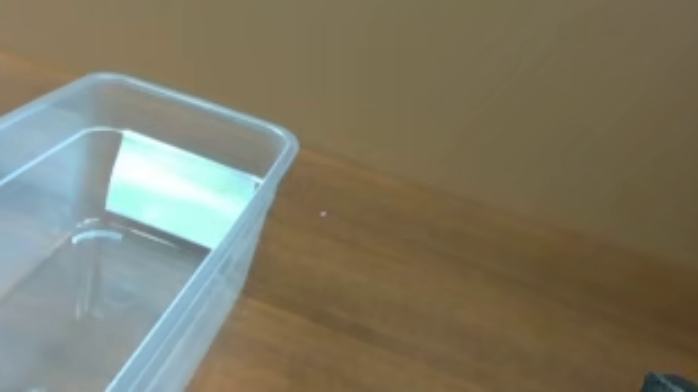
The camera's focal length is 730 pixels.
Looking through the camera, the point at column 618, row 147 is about 603 mm away.
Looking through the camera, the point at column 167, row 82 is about 641 mm away.
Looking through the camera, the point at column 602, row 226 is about 634 mm away.
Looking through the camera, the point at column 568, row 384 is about 457 mm away.
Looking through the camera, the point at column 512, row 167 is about 625 mm away.
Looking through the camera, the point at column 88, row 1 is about 619 mm away.
